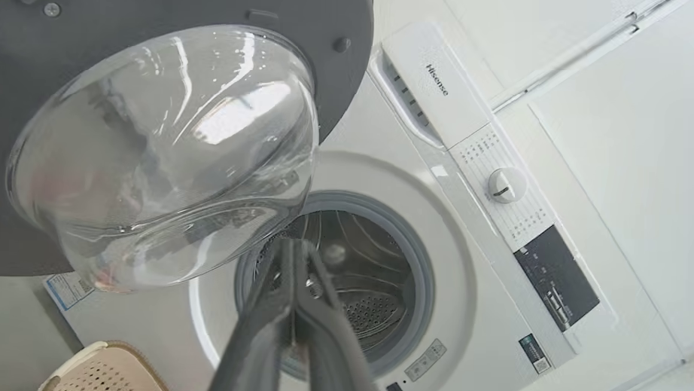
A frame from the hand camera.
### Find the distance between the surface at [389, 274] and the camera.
0.607 m

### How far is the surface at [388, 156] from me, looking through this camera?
0.597 m

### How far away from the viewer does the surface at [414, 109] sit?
0.597 m

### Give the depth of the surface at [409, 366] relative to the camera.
0.603 m

